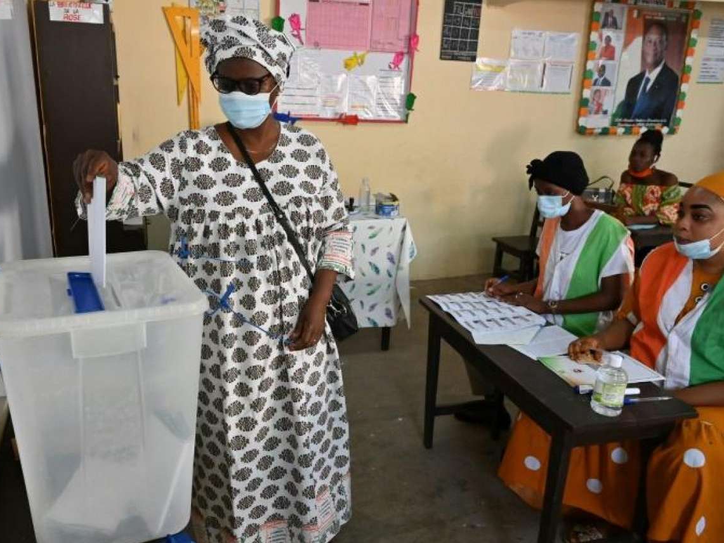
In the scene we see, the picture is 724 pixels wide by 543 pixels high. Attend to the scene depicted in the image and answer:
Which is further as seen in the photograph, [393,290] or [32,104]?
[393,290]

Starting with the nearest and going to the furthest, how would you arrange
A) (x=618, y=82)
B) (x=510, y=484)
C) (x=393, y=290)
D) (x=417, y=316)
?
1. (x=510, y=484)
2. (x=393, y=290)
3. (x=417, y=316)
4. (x=618, y=82)

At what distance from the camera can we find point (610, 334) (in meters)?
2.03

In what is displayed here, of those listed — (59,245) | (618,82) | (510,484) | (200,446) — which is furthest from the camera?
(618,82)

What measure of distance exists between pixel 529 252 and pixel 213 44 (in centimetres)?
337

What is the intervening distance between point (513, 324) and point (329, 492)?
851 millimetres

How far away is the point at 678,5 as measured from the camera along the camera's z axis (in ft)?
16.1

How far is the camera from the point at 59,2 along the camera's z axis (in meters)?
2.43

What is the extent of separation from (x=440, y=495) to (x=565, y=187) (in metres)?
1.25

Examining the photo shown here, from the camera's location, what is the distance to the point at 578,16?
4.65 m

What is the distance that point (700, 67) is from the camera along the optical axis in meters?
5.20

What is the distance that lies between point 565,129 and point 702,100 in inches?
56.7

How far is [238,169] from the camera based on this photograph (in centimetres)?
141

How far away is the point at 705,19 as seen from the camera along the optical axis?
5.08m

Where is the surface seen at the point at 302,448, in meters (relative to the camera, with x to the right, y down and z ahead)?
(-0.16, 0.49, 1.62)

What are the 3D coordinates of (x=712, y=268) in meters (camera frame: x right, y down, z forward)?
(1.07, -0.01, 1.81)

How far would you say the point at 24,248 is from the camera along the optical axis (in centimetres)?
179

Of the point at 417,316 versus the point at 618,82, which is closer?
the point at 417,316

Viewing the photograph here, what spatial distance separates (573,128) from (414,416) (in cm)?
326

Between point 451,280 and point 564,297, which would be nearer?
point 564,297

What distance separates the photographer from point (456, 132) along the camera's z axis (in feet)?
15.2

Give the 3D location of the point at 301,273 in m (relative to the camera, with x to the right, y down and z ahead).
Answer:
(-0.16, 0.00, 1.53)

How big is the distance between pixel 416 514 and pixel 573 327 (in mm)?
910
